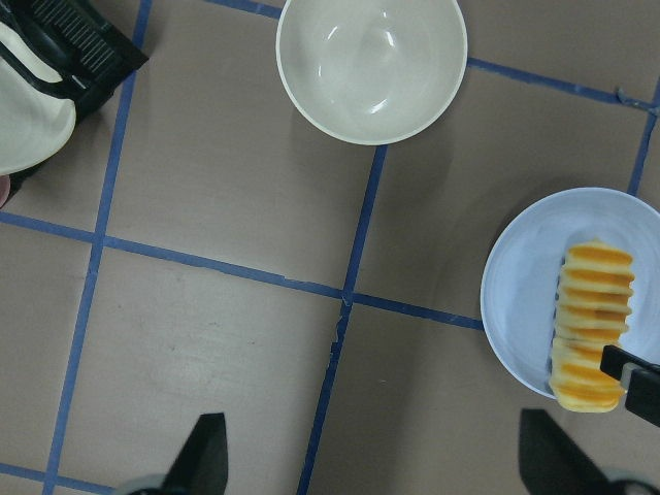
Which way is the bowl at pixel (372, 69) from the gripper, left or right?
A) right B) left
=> A)
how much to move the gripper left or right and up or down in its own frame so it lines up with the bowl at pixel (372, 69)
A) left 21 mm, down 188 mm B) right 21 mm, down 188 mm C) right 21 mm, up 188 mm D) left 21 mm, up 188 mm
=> C)
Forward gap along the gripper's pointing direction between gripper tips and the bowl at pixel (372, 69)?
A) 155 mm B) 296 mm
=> B)
